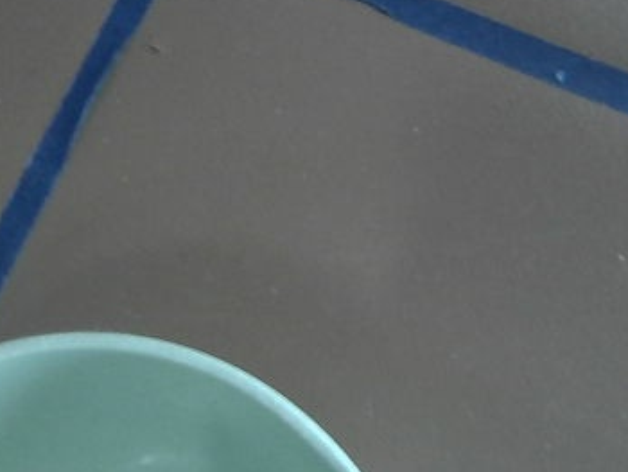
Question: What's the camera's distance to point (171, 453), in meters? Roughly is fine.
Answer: Approx. 0.19 meters.

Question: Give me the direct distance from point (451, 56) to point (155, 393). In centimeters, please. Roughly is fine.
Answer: Approx. 11 centimeters.

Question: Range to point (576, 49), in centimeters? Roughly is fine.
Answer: Approx. 21 centimeters.

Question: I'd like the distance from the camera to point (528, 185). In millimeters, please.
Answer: Approx. 202 millimeters.

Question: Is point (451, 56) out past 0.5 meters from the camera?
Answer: No.

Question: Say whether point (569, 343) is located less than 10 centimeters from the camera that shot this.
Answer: No.

